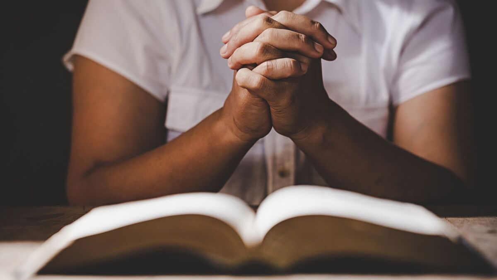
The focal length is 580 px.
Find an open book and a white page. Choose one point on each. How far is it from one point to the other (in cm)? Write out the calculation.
Open book: pixel (253, 230), depth ~ 47.5 cm
White page: pixel (346, 209), depth ~ 47.6 cm
Gap across the image ~ 7.8 cm
Depth gap = 47.6 - 47.5 = 0.1 cm
Distance = sqrt(gap across the image**2 + depth gap**2) = sqrt(7.8**2 + 0.1**2) = 7.8 cm
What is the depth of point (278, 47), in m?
0.540
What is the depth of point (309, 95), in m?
0.565
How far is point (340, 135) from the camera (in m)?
0.616
